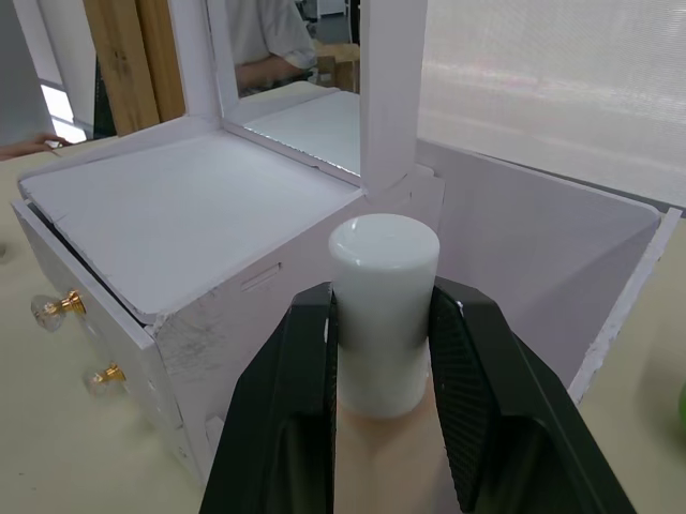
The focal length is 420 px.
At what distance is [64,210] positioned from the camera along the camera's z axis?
0.664 ft

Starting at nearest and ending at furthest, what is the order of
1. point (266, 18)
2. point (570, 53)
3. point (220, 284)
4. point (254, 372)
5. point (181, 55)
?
point (254, 372) → point (220, 284) → point (181, 55) → point (570, 53) → point (266, 18)

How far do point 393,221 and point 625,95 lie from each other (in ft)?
1.88

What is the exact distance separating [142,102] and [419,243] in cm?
56.4

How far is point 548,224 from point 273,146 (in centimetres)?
16.0

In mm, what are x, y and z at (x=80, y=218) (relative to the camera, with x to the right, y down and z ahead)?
(-122, -15, 196)

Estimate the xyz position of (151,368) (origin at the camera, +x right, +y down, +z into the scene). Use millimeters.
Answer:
(-68, 42, 150)

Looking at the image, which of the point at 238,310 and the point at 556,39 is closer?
the point at 238,310

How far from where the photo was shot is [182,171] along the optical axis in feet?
0.79

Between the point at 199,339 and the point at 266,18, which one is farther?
the point at 266,18

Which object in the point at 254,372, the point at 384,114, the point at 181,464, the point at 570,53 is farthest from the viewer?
the point at 570,53

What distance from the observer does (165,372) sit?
150mm

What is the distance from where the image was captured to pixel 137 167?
24.6 cm

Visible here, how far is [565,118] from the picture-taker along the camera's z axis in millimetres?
572

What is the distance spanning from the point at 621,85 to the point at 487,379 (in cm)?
59.8

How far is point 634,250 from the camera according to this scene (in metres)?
0.18

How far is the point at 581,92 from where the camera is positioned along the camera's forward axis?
0.55 meters

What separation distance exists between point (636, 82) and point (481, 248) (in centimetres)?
43.4

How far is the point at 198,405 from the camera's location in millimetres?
165

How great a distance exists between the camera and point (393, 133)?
19.1 cm

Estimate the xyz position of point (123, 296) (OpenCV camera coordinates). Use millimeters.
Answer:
(-79, 16, 152)

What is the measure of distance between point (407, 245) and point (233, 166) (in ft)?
0.61

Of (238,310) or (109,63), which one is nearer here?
(238,310)
